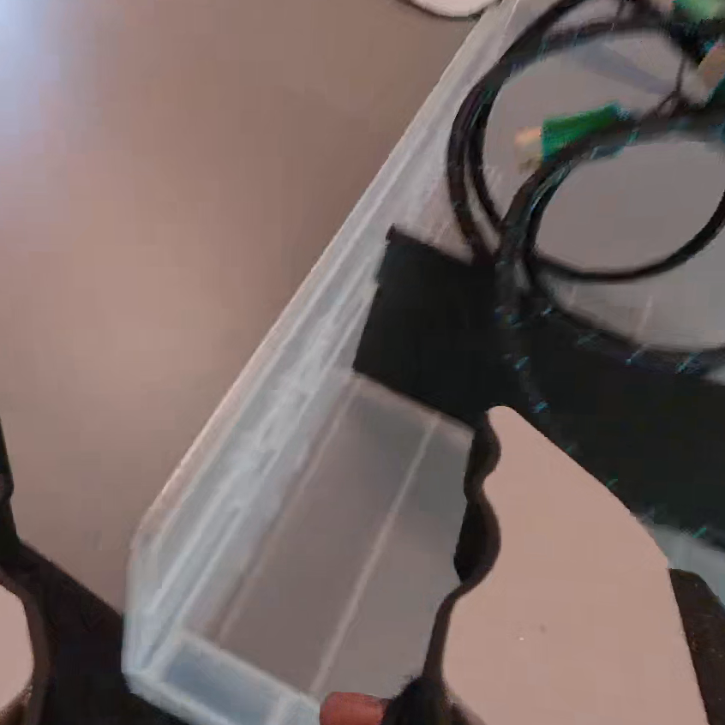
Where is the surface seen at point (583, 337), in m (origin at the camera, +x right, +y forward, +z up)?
(0.062, 0.219, 0.005)

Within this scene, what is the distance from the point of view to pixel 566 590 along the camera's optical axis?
8.7 cm

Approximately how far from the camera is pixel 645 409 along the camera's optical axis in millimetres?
235

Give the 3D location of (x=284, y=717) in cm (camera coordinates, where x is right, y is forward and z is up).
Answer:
(-2.0, 16.4, -9.1)

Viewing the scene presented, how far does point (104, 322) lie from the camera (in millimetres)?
276

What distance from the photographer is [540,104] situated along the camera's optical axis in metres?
0.448

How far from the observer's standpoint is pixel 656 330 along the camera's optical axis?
1.162 ft

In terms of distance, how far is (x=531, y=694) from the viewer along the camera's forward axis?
72mm

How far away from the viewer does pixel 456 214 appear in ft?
0.751

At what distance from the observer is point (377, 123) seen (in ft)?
1.316

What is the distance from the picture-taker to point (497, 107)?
0.435 m
